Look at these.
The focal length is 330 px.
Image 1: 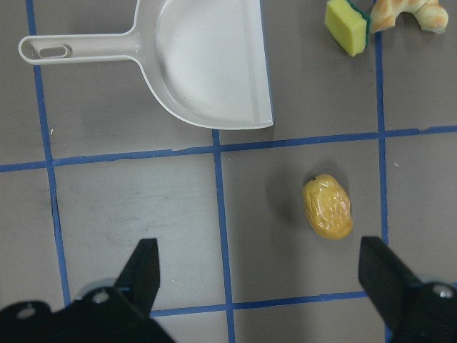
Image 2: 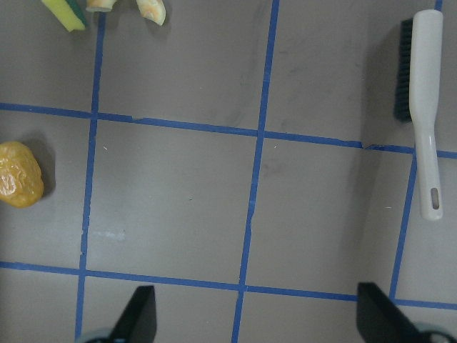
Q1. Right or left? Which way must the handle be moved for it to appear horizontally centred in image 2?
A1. Left

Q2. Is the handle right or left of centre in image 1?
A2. Left

